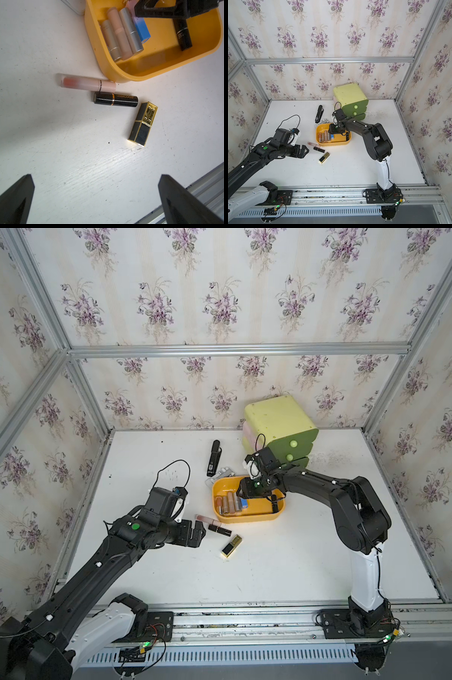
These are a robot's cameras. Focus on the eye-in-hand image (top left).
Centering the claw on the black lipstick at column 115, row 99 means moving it 0.026 meters to the right and 0.007 meters up.
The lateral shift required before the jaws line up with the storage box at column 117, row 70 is 0.023 meters to the right.
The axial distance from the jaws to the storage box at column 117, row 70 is 0.109 meters.
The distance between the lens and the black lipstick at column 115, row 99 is 0.213 meters.
